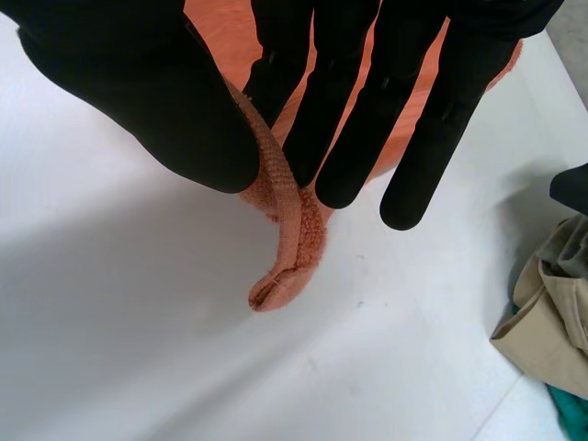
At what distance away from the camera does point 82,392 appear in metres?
0.169

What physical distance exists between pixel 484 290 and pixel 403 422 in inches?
5.77

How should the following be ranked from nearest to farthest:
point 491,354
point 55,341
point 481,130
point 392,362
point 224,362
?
point 55,341 < point 224,362 < point 392,362 < point 491,354 < point 481,130

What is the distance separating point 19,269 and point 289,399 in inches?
6.26

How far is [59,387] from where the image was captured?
0.165 meters

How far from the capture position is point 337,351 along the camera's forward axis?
0.783ft

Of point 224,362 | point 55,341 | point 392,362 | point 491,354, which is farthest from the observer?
point 491,354

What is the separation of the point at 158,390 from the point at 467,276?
0.872ft

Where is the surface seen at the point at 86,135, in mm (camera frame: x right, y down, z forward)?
(-112, -45, 197)

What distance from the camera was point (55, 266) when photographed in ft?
0.578

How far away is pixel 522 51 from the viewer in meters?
0.518

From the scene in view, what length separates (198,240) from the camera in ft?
0.694

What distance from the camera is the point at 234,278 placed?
0.710 ft

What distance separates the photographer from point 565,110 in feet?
1.774

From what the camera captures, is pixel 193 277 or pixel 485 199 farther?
pixel 485 199

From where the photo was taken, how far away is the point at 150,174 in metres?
0.207

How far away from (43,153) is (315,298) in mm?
177

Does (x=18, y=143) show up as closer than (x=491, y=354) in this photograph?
Yes

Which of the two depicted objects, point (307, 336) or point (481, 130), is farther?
point (481, 130)

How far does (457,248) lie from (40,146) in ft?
1.047

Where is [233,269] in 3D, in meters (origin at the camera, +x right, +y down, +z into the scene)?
(-0.034, 0.031, 0.217)

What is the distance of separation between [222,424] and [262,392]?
0.089ft

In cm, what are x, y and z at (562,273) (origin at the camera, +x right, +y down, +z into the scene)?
(22.6, 4.6, 29.7)
